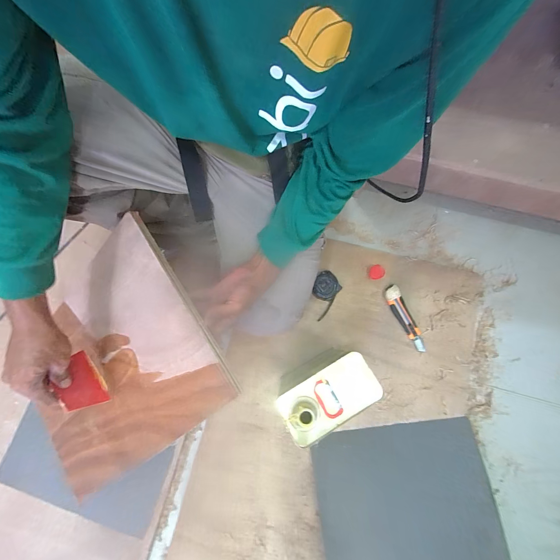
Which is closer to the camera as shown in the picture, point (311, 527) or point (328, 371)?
point (328, 371)

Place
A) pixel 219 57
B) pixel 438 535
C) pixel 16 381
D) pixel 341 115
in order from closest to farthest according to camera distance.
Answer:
pixel 219 57 → pixel 341 115 → pixel 16 381 → pixel 438 535

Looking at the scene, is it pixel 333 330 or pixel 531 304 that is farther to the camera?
pixel 531 304

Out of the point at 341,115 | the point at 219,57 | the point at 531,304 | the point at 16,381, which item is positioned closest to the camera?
the point at 219,57

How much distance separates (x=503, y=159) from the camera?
62.0cm

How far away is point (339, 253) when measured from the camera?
2.409 ft

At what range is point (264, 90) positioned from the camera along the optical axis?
11.21 inches

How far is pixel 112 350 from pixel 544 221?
1055 millimetres

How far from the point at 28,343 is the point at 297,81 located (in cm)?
48.8

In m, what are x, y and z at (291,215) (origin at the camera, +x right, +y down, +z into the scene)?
(0.020, -0.108, 0.447)

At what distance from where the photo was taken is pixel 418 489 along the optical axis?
639mm

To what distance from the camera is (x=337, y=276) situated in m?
0.721

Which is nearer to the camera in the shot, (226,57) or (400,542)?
(226,57)

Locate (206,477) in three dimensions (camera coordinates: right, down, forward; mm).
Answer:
(-173, 467, 626)

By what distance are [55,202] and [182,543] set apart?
744 mm

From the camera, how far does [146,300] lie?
462 mm

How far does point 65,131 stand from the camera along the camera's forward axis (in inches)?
12.97

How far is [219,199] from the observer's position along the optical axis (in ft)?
1.601

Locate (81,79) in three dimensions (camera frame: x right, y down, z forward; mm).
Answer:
(-279, -282, 372)

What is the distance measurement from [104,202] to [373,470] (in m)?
0.859

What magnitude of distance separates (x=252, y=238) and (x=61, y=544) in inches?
32.43

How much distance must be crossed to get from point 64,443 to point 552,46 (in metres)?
1.433

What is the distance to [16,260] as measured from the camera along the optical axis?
33.4 centimetres
